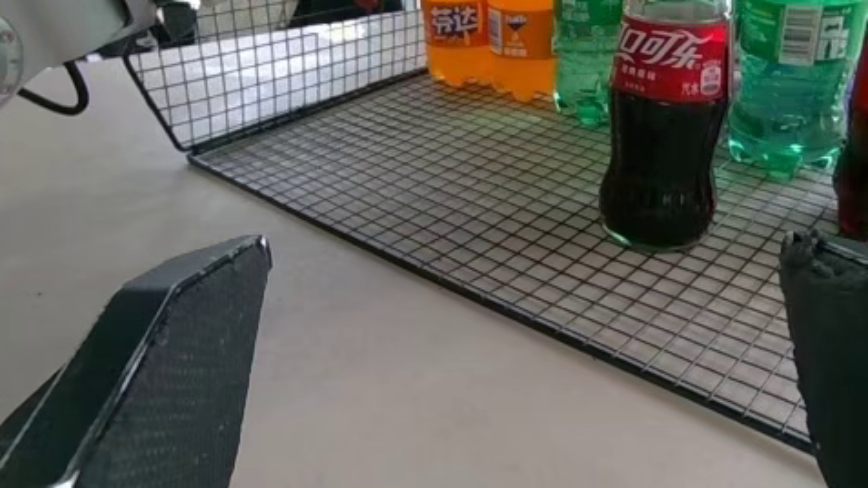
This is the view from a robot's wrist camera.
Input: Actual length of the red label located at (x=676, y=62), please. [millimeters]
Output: approximately 49 mm
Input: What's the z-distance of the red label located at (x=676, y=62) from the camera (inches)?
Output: approximately 12 in
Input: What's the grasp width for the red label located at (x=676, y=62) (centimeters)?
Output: approximately 3 cm
